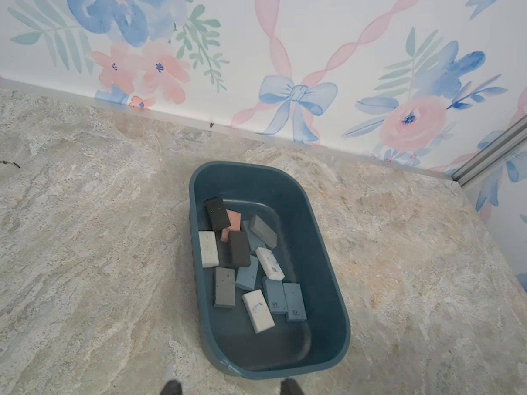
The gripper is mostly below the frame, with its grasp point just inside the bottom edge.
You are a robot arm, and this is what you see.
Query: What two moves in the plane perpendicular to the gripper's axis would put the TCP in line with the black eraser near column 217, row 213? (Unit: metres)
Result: 0.021 metres to the left, 0.079 metres down
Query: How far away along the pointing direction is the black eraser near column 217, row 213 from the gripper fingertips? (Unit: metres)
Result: 0.298 metres
